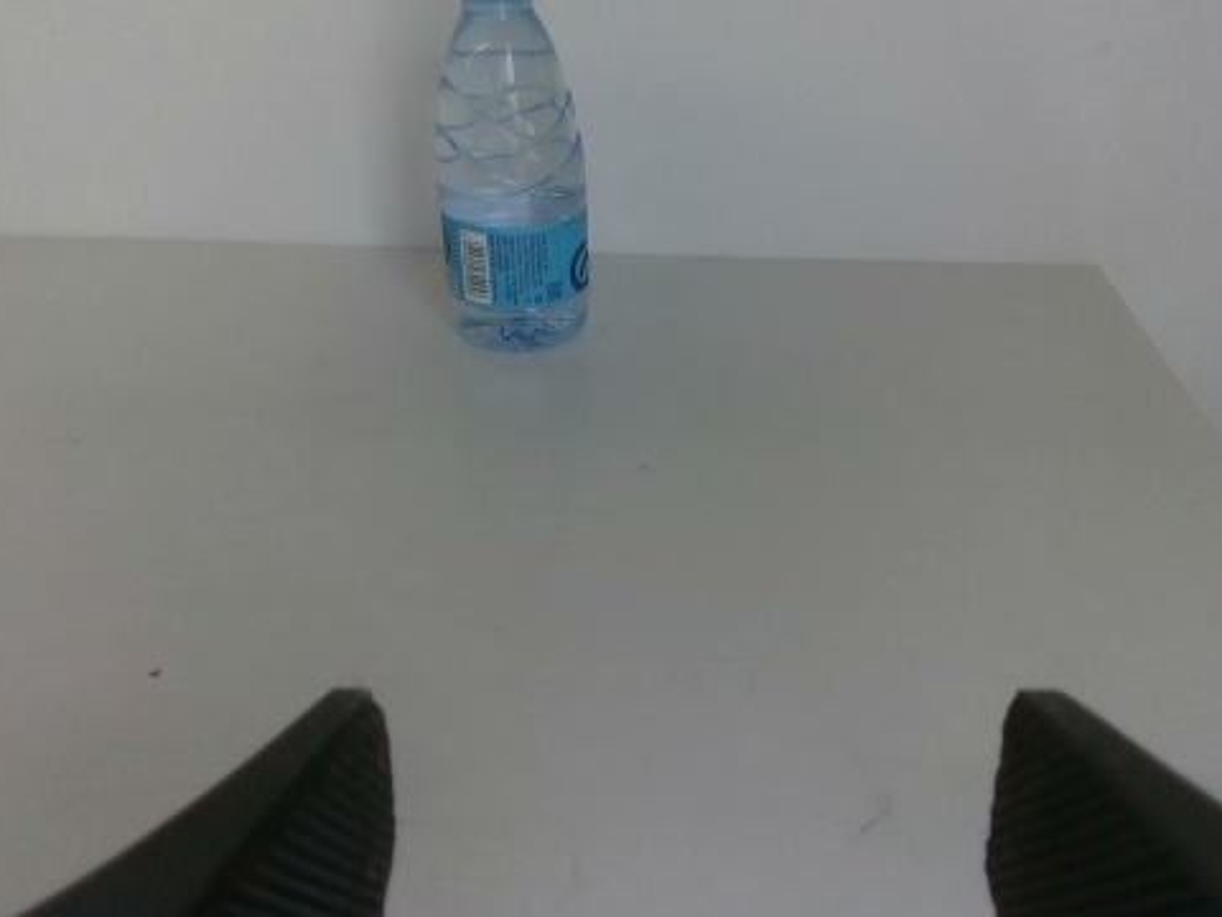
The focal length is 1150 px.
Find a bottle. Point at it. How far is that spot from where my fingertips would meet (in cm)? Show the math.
Where the fingertips would meet: at (690, 774), depth: about 11.9 cm
Bottle: at (510, 149), depth: about 48.8 cm
Ahead = object depth - fingertip depth = 48.8 - 11.9 = 36.9 cm
Right of the fingertips: about -5.4 cm
Down from the fingertips: about -16.6 cm
Straight-line distance = sqrt(ahead^2 + right^2 + down^2) = sqrt(36.9^2 + (-5.4)^2 + (-16.6)^2) = 40.8 cm
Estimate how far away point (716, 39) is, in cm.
57.8
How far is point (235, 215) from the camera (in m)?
0.646
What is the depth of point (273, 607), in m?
0.377
